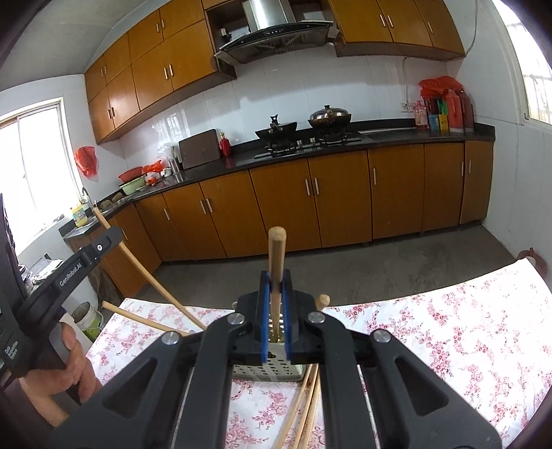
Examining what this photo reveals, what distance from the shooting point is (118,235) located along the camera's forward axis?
0.564ft

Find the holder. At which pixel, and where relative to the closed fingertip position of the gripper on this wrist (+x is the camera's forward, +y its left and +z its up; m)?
[269,371], offset (0.126, 0.009, -0.175)

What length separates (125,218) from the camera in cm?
148.5

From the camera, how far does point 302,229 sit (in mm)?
1480

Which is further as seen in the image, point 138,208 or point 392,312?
point 138,208

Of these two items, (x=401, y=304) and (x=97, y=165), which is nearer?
(x=401, y=304)

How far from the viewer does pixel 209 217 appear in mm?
1542

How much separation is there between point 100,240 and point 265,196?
1.266 m

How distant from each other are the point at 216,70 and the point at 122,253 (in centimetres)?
160.5

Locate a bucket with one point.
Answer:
[86, 319]

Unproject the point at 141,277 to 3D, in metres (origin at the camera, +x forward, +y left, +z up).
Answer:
(1.580, 1.195, -0.469)

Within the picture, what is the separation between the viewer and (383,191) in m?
1.246

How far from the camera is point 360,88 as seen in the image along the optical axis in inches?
55.22

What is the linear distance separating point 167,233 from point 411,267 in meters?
1.930

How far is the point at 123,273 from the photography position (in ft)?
4.553

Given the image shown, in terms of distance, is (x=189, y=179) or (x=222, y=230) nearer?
(x=189, y=179)

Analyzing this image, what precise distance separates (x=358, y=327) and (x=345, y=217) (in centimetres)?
112.9

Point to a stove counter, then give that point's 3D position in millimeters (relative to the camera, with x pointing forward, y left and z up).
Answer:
[310,145], at (1307, -230, 521)

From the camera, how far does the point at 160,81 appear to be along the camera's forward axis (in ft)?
4.068

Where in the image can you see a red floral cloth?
[448, 338]

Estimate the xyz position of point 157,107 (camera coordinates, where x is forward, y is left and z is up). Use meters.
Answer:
(1.505, 1.079, 1.078)
